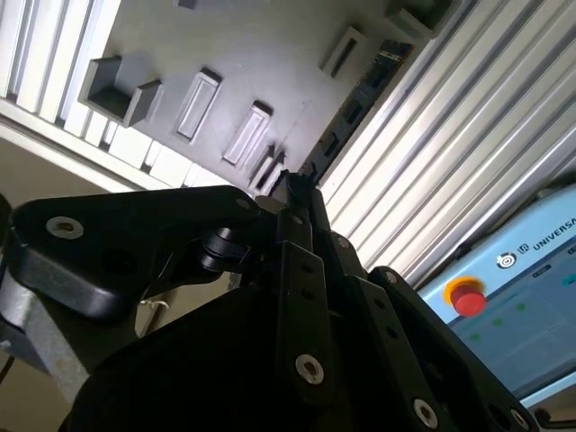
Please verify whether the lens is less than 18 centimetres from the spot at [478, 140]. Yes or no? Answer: no
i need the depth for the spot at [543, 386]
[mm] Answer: about 403 millimetres
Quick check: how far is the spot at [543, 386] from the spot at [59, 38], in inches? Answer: about 23.3 inches
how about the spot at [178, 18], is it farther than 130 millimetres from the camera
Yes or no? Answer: yes
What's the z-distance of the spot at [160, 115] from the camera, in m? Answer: about 0.293 metres
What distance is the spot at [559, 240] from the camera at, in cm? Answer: about 31.4 centimetres
